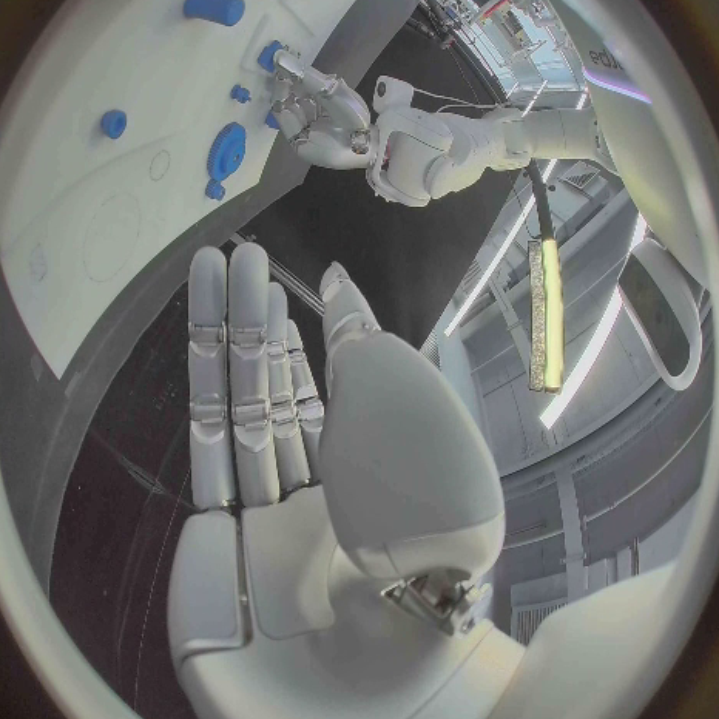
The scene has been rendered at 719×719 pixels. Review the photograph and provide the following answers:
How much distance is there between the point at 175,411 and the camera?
0.558m

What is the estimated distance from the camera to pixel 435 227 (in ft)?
3.891

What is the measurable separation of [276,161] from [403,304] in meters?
1.216

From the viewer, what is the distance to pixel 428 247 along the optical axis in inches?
49.49

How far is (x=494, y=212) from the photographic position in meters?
1.139

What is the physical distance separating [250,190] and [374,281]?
108.2cm

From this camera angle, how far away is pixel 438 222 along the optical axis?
1.171 meters

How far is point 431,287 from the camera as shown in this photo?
1.414m

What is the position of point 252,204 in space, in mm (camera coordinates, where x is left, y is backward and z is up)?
(234, -373, 276)

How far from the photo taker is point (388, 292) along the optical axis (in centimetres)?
139.7

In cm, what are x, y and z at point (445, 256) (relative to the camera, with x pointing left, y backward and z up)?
(-59.2, -130.0, 56.2)

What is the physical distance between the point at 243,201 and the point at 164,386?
62.6 centimetres

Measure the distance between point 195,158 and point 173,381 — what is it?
71.8 centimetres

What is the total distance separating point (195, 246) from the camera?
236 mm

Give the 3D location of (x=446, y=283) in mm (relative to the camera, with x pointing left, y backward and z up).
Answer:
(-637, -1407, 444)

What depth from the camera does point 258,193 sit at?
1.208ft
